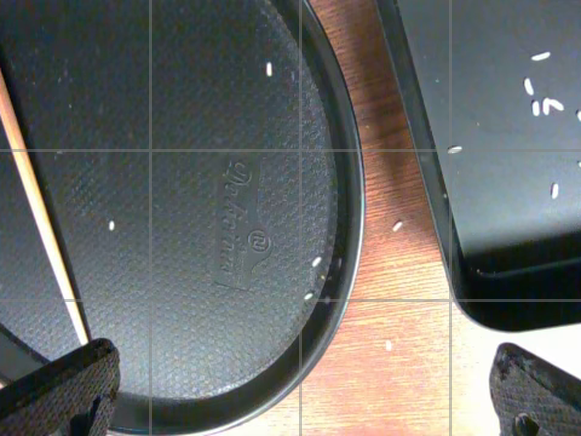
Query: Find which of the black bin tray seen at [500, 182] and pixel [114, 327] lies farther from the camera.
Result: pixel [114, 327]
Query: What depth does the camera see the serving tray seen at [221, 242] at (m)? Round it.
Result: about 0.24 m
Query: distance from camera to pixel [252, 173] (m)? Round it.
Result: about 0.22 m
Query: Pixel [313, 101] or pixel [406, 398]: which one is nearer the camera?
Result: pixel [313, 101]
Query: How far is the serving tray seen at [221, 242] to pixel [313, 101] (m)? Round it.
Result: about 0.10 m
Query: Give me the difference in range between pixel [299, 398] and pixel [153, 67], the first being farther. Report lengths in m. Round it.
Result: about 0.04 m
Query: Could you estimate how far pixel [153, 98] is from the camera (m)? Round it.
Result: about 0.23 m
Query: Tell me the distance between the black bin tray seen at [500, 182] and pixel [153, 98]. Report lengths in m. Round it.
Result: about 0.19 m
